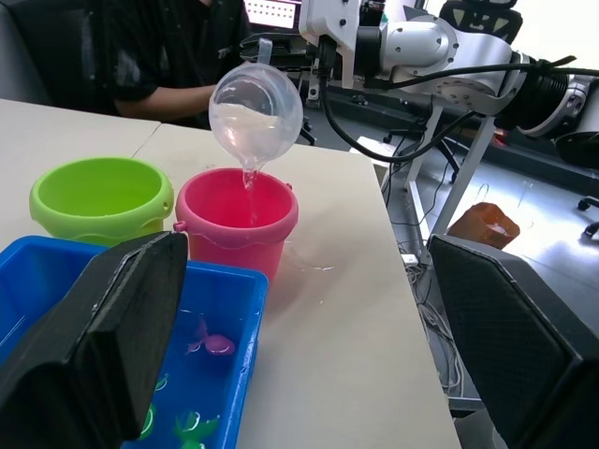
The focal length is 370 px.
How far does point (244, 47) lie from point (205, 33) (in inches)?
25.68

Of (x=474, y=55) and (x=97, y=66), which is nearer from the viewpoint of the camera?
(x=474, y=55)

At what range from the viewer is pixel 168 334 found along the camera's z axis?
86 millimetres

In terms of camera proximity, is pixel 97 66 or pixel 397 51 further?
pixel 97 66

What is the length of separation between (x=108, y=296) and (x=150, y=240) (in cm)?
2.1

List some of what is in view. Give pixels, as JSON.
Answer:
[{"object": "clear cup", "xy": [255, 108]}]

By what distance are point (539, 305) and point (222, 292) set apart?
0.241 meters

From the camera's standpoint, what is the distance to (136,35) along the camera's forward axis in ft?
2.738

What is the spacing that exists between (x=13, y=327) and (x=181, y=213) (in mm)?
154

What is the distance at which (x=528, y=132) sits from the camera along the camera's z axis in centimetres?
35.6

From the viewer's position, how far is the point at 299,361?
1.021 feet

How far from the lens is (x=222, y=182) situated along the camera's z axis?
36.5cm

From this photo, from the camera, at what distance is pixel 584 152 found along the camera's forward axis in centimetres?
32.8

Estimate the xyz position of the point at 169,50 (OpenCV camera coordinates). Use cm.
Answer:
(-30.9, -42.1, 88.1)

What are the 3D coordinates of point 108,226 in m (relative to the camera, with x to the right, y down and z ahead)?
(-0.148, 0.002, 0.286)

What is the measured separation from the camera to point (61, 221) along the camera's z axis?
0.917 ft

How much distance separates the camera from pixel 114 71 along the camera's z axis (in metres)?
0.843
